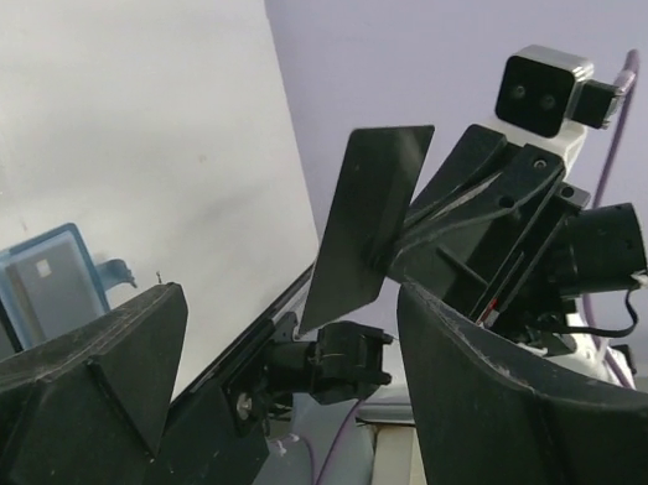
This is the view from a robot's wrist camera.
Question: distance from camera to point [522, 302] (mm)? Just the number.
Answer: 338

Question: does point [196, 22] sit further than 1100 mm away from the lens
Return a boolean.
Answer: false

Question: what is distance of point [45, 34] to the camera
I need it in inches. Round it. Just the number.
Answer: 14

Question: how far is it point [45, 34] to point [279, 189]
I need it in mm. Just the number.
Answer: 390

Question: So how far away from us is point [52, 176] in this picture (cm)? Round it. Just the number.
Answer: 35

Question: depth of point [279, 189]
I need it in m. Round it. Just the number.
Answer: 0.71

